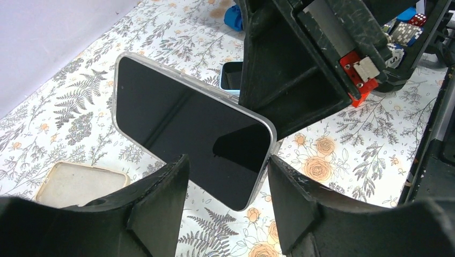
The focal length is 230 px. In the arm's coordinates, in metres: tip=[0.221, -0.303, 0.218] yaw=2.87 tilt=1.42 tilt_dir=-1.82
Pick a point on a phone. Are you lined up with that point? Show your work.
Phone: pixel (176, 115)
Where the gripper would land if lowered vertically: (226, 164)
Offset right in the picture ≈ -0.036 m
Offset up in the picture ≈ 0.037 m
Picture right, in the arm's axes = (cos(yaw), sin(yaw)) = (cos(2.87), sin(2.87)) = (-0.963, 0.268)
Picture up, in the arm's axes = (-sin(yaw), cos(yaw)) = (-0.268, -0.963)
Move = offset right × picture right + offset up × picture up = -0.036 × (-0.963, 0.268) + 0.037 × (-0.268, -0.963) = (0.025, -0.045) m
Target = tip + move = (0.221, -0.303) + (0.025, -0.045) = (0.246, -0.348) m
Distance to move = √(0.025² + (-0.045)²) = 0.051 m
Lined up (within 0.02 m)? 0.051 ≥ 0.02, so no
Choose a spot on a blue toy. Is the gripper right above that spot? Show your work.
Blue toy: pixel (233, 15)
Where the gripper would land if lowered vertically: (226, 164)
Offset right in the picture ≈ -0.010 m (measured parallel to the ground, though from here the point appears right of the landing spot)
Offset up in the picture ≈ 0.406 m
Picture right, in the arm's axes = (cos(yaw), sin(yaw)) = (cos(2.87), sin(2.87)) = (-0.963, 0.268)
Picture up, in the arm's axes = (-sin(yaw), cos(yaw)) = (-0.268, -0.963)
Move = offset right × picture right + offset up × picture up = -0.010 × (-0.963, 0.268) + 0.406 × (-0.268, -0.963) = (-0.099, -0.394) m
Target = tip + move = (0.221, -0.303) + (-0.099, -0.394) = (0.122, -0.697) m
Distance to move = √((-0.099)² + (-0.394)²) = 0.406 m
Lined up (within 0.02 m)? 0.406 ≥ 0.02, so no
